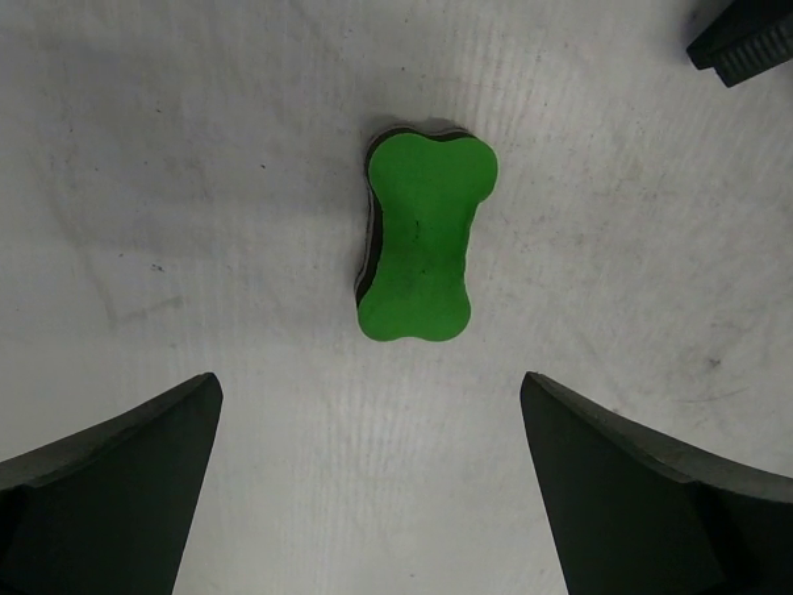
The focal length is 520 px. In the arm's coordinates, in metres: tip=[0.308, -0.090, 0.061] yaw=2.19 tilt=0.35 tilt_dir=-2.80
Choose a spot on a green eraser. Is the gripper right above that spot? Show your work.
Green eraser: pixel (429, 181)
Where the gripper would land: (360, 320)
Offset right in the image ≈ 0.021 m
Offset up in the image ≈ 0.049 m
Image right, in the arm's axes = (cos(yaw), sin(yaw)) = (cos(2.19), sin(2.19)) = (-0.580, 0.814)
Image up, in the arm's axes = (-sin(yaw), cos(yaw)) = (-0.814, -0.580)
Move = offset right × image right + offset up × image up = 0.021 × (-0.580, 0.814) + 0.049 × (-0.814, -0.580) = (-0.052, -0.011) m
Target = tip + move = (0.308, -0.090) + (-0.052, -0.011) = (0.256, -0.101) m
Distance to move = √((-0.052)² + (-0.011)²) = 0.053 m
Lined up (within 0.02 m)? 0.053 ≥ 0.02, so no
